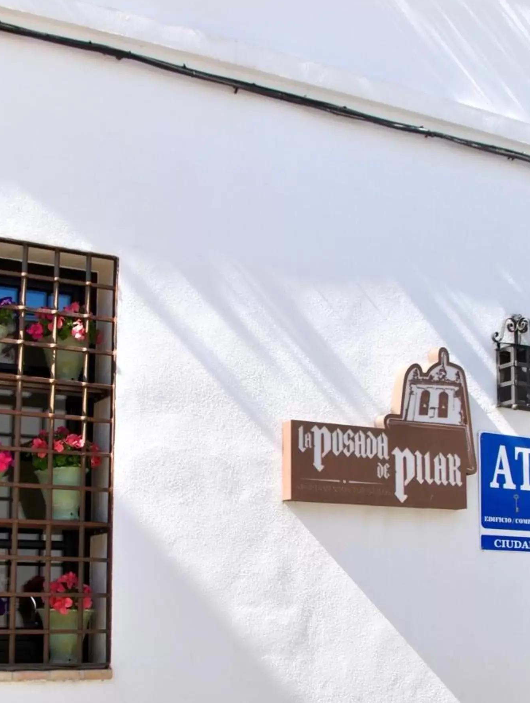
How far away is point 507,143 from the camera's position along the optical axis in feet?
19.7

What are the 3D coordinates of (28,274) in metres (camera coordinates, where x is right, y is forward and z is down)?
(-0.93, 4.51, -0.30)

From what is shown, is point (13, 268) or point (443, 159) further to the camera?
point (443, 159)

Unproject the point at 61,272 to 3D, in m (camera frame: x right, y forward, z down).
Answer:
(-0.83, 4.70, -0.32)

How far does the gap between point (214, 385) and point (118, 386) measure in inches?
16.9

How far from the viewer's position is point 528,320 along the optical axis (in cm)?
588

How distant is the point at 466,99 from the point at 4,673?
3.63 m

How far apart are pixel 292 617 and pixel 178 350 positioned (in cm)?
120

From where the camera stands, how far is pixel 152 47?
16.0ft

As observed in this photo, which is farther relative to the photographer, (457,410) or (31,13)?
(457,410)

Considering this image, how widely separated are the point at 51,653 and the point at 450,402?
7.14ft

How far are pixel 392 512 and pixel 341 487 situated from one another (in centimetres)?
34

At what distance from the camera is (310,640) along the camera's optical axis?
4.83 metres

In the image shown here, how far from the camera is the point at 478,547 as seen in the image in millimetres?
5452

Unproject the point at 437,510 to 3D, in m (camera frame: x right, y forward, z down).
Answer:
(0.79, 5.32, 0.73)

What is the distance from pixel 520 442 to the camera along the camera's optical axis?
5718 mm

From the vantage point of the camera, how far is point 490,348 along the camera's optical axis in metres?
5.69

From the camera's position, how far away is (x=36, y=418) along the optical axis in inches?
180

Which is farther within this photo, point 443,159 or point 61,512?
point 443,159

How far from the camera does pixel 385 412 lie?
17.2 ft

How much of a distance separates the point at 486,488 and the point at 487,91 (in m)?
2.08
